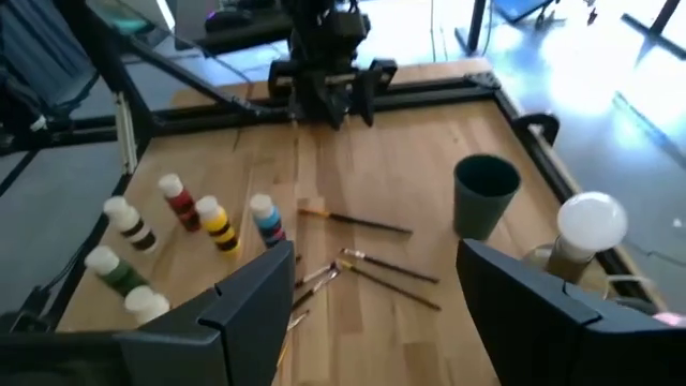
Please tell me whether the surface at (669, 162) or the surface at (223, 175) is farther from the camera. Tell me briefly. The surface at (669, 162) is more distant.
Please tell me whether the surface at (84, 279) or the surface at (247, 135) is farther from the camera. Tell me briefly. The surface at (247, 135) is more distant.
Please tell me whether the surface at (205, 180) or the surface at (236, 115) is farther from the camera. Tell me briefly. The surface at (236, 115) is more distant.
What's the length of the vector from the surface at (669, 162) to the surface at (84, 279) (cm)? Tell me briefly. Roughly 229.8 cm.
